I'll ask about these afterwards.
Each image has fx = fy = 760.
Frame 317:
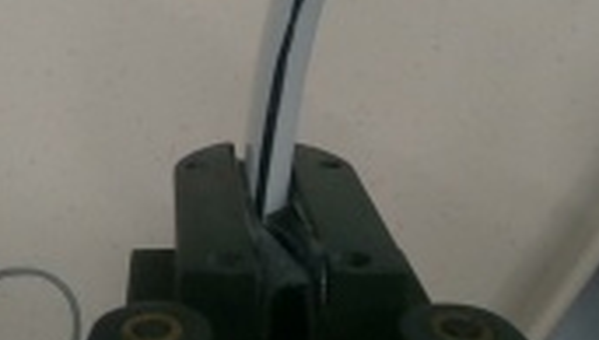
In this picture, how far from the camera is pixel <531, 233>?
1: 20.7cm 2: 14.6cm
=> 2
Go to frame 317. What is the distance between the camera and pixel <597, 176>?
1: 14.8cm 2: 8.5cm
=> 1
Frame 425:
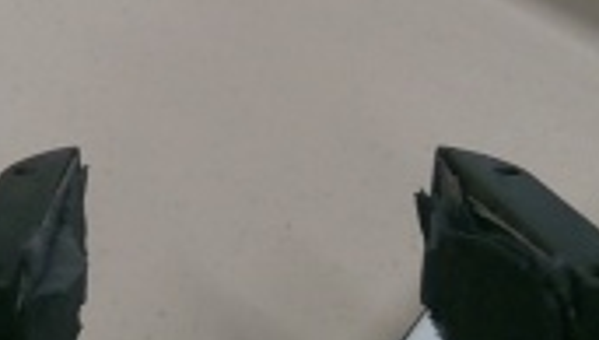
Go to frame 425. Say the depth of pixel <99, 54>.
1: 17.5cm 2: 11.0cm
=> 1
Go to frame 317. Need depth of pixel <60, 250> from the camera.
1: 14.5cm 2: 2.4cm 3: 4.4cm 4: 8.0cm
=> 1
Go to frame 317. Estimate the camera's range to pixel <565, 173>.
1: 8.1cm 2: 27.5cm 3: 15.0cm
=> 3
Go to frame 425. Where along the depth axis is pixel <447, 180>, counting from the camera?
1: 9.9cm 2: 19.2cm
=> 1
